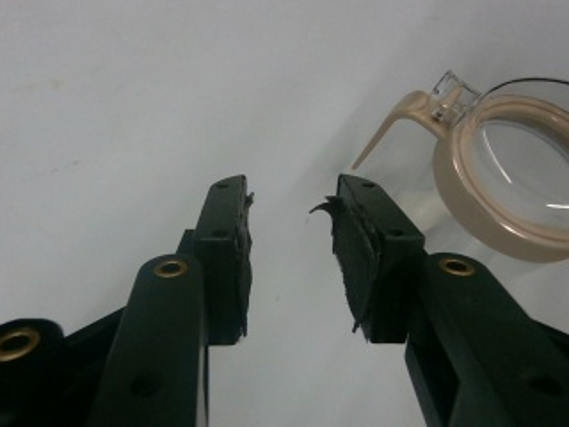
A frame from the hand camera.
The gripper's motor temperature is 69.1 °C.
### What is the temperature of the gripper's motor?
69.1 °C

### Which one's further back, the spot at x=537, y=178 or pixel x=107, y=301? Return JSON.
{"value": "pixel x=107, y=301"}

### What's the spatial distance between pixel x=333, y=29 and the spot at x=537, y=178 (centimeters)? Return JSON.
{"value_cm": 22.1}

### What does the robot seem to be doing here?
Possibly reaching for an object

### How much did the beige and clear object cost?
The photo doesn't show its price, so I can't tell.

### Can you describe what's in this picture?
Two dark gripper fingers with worn, ragged pads are held open over a plain white surface, with a clear object with a beige ring and a curved beige arm at the right.

